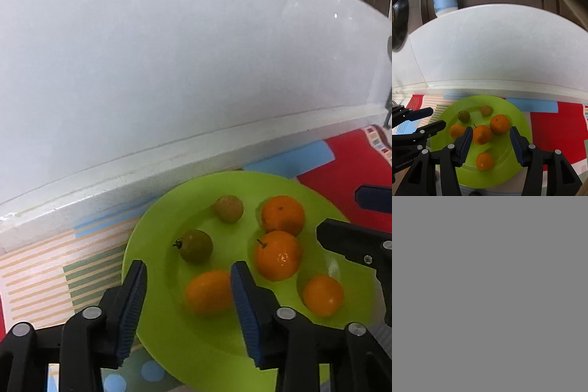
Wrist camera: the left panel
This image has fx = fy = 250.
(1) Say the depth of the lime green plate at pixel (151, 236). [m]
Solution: 0.206m
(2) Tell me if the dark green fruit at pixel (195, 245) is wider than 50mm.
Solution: no
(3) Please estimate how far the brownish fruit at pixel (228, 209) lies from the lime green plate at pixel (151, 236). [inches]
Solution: 2.9in
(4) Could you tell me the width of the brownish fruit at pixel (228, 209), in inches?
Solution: 1.1in
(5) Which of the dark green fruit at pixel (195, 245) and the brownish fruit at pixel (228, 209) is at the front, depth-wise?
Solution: the dark green fruit
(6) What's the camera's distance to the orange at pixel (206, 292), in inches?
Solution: 6.3in
